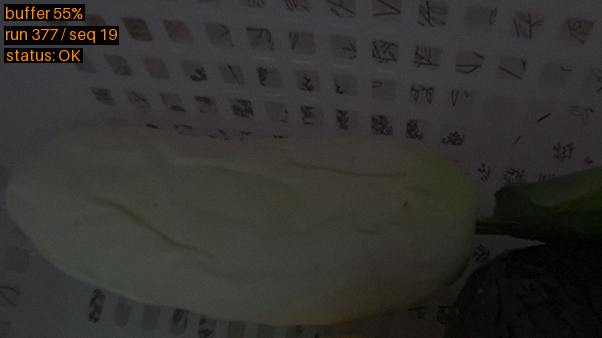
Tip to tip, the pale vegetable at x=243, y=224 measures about 12 centimetres.
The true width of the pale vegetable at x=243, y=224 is 5 centimetres.
